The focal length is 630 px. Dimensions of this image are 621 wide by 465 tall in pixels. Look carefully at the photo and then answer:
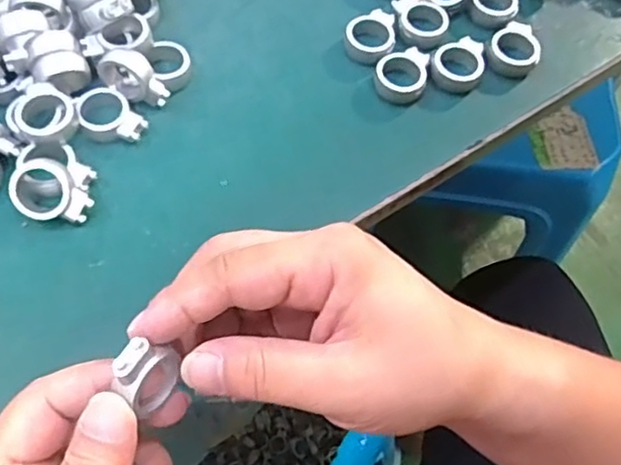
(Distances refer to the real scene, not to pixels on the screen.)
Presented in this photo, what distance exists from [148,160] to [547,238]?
0.521m

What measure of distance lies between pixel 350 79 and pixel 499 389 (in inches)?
7.09

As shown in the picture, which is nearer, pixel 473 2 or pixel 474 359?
pixel 474 359

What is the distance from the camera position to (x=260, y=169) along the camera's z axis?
0.292 meters

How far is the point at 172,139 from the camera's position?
11.76 inches

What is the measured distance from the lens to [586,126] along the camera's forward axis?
0.640 metres

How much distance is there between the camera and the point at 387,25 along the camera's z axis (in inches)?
13.03

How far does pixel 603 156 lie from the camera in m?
0.625

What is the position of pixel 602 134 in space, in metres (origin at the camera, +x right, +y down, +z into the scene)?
(0.291, -0.098, 0.634)

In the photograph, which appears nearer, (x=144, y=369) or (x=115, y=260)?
(x=144, y=369)

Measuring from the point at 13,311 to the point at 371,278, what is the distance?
0.506 ft

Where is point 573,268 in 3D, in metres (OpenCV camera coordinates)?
(0.461, 0.063, 1.115)

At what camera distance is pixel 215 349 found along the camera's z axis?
8.18 inches

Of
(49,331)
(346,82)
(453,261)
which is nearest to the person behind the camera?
(49,331)

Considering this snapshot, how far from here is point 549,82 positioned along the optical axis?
1.102 feet

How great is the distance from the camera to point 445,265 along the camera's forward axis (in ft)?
3.553

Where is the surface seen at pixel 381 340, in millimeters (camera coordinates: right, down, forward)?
(22, 34, 199)

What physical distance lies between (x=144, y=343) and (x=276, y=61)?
181 millimetres

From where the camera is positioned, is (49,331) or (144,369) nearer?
(144,369)

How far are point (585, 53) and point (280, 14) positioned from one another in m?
0.168

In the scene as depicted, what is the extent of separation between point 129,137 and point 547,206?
0.498m

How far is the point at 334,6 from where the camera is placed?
0.346 m

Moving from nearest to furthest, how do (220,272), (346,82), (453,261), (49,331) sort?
1. (220,272)
2. (49,331)
3. (346,82)
4. (453,261)
